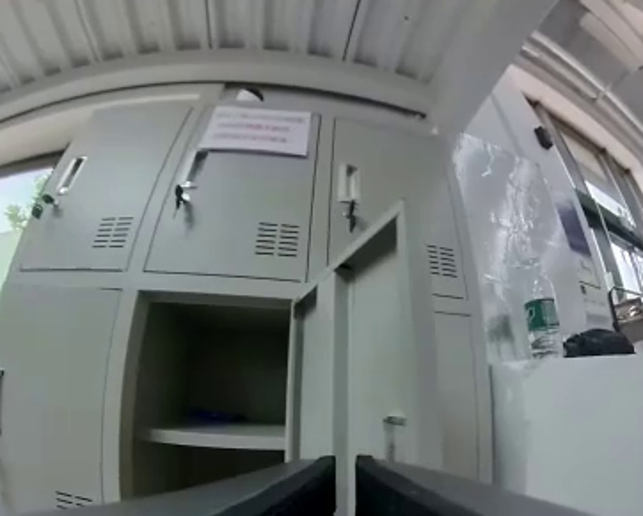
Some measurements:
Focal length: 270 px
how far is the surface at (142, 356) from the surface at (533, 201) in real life approx. 994 millimeters
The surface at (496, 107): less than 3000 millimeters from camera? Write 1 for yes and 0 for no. 1
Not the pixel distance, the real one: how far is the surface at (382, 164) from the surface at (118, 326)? approx. 562 millimeters
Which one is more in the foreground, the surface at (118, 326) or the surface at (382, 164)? the surface at (118, 326)
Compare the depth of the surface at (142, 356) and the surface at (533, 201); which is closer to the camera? the surface at (142, 356)
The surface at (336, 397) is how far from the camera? approx. 215 millimeters
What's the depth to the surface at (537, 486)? approx. 247 millimeters
